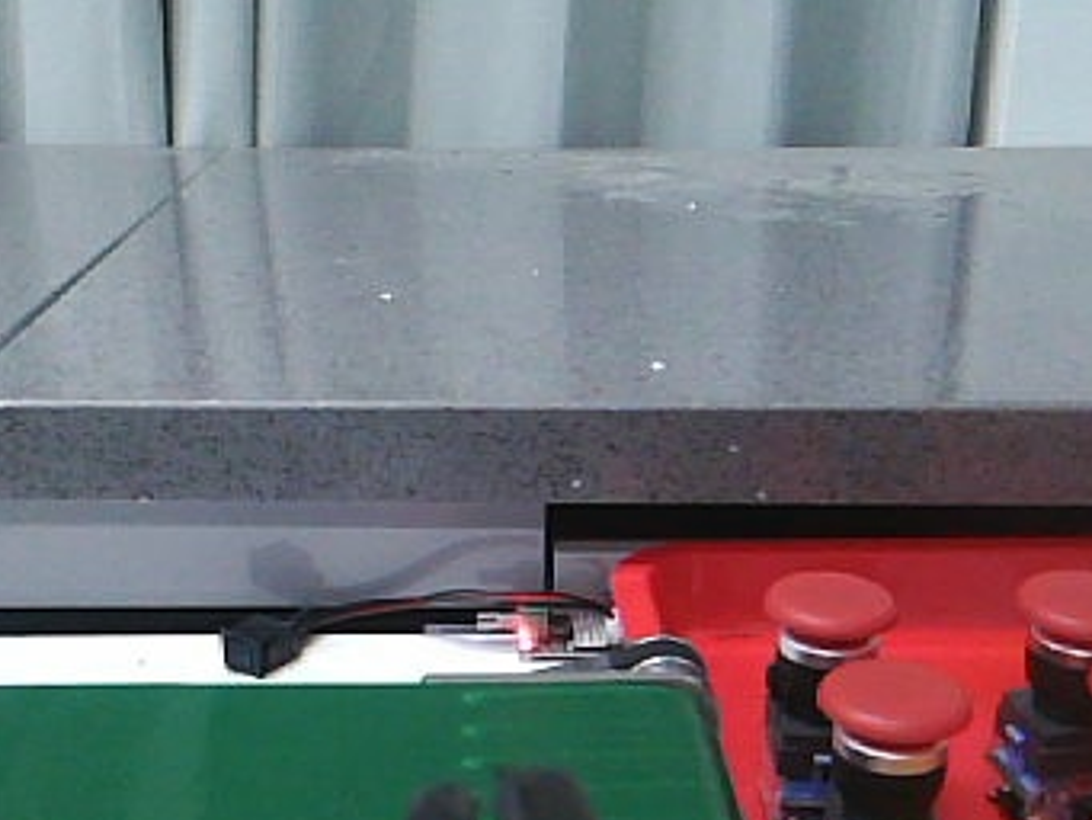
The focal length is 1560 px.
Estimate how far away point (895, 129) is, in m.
1.161
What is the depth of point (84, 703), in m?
0.416
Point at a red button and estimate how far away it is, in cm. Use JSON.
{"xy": [895, 703], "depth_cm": 40.0}
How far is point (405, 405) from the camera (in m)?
0.571
